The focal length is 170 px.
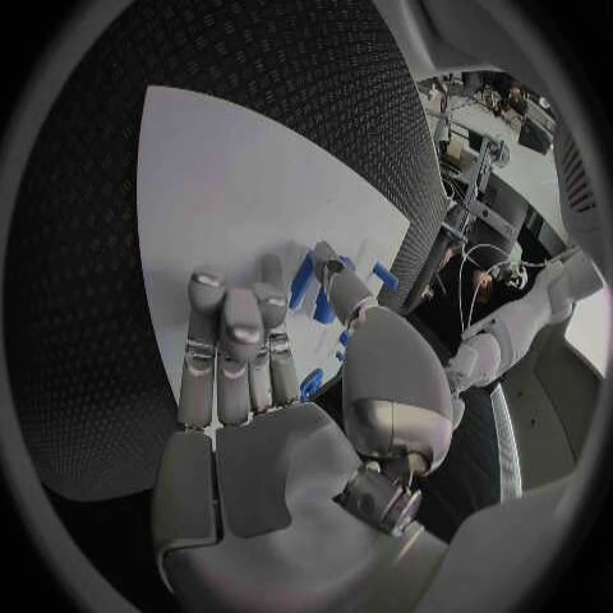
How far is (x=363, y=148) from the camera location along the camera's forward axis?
136 mm

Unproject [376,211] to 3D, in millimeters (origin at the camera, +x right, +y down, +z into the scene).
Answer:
(94, -95, 193)

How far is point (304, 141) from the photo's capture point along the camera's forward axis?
0.101 m

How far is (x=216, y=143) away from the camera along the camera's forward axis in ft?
0.236

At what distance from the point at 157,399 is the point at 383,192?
32.9cm

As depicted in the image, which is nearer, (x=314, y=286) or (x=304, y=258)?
(x=304, y=258)

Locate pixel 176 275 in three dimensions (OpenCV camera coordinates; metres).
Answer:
(-0.083, -0.016, 0.095)

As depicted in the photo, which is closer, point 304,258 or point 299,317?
point 304,258

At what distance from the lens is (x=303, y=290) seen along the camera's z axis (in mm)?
164

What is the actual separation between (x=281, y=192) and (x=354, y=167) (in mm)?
84

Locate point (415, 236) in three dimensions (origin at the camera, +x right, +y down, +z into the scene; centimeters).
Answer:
(27.9, -13.4, 35.3)

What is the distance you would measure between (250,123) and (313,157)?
0.173 ft

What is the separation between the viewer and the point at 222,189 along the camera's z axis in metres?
0.088

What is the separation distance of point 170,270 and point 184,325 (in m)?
0.040

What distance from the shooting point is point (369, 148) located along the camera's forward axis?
14.0 centimetres

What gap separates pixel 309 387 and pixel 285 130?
1.113 feet

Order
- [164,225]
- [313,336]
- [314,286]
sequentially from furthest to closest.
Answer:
[313,336]
[314,286]
[164,225]

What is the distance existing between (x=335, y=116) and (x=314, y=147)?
0.102 feet

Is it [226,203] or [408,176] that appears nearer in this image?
[226,203]

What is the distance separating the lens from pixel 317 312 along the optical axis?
0.599ft

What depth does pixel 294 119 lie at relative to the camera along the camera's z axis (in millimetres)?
90

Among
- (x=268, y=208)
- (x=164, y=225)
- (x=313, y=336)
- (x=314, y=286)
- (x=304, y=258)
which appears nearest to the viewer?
(x=164, y=225)

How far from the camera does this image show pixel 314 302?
210 mm
